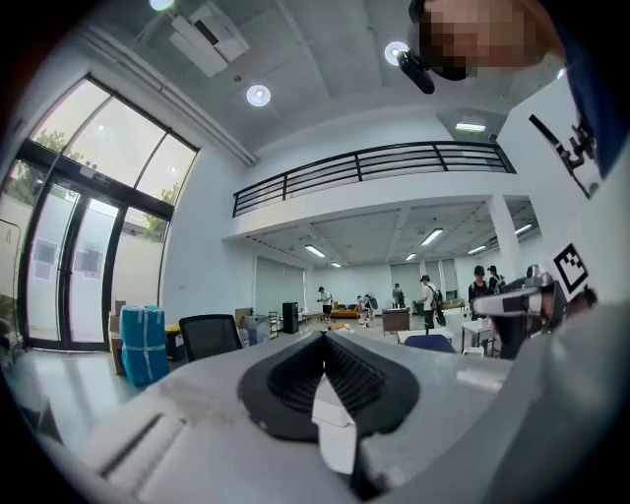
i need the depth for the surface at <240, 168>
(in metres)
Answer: Approximately 3.56 m.
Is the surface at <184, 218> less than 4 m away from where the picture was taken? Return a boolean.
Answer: True
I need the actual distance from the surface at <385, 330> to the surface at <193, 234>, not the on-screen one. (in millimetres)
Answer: 5264 mm or so.
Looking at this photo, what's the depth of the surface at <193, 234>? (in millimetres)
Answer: Its depth is about 2386 mm.
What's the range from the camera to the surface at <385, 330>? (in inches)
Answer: The camera is 150 in from the surface at <385, 330>.
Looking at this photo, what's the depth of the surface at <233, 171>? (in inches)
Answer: 132 in.
